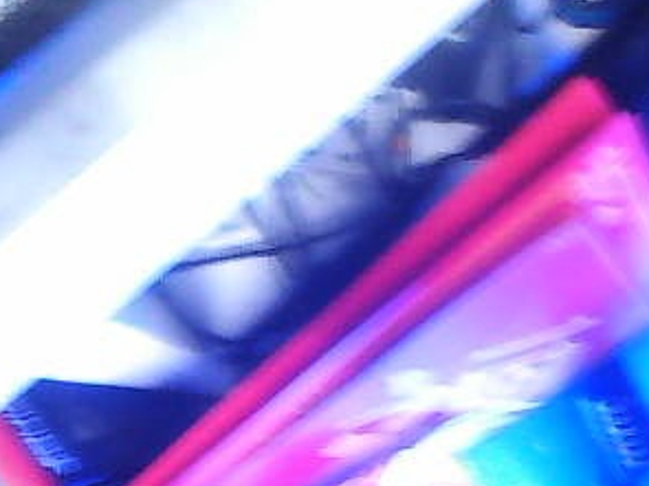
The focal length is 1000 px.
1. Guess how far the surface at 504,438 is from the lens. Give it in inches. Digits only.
29.4
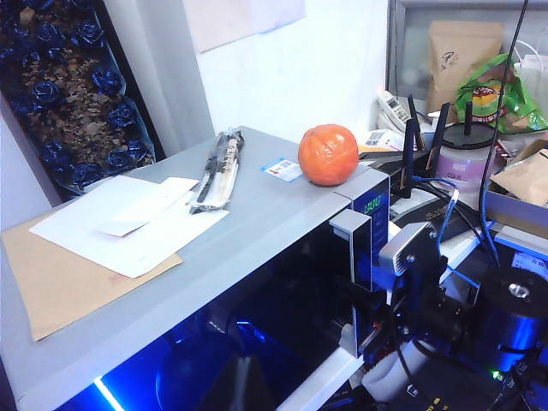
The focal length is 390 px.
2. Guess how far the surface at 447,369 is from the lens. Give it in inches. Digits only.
31.7
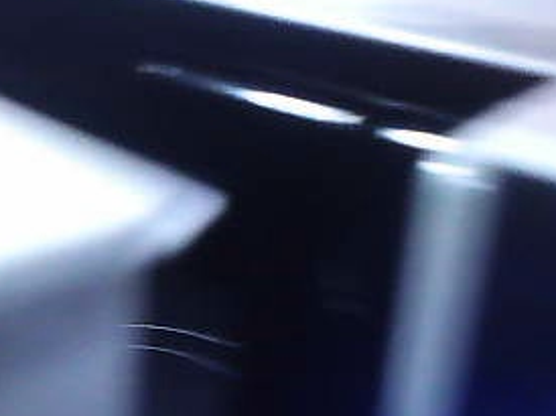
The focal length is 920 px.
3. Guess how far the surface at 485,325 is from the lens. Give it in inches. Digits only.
3.6
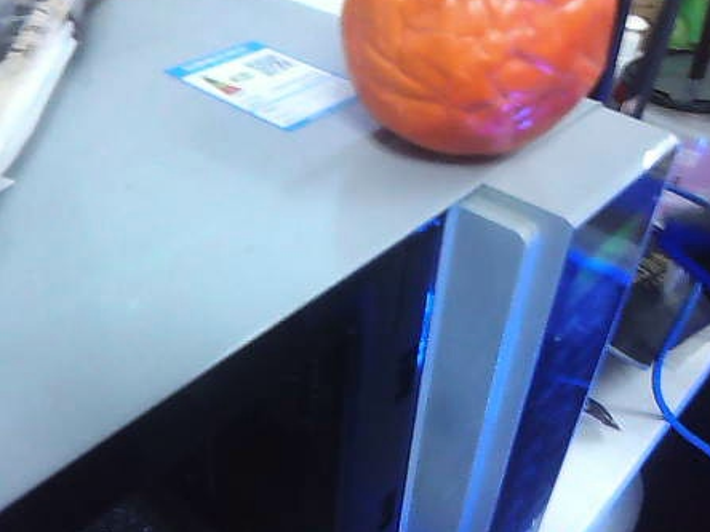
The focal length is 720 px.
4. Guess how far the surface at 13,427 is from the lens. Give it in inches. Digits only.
5.2
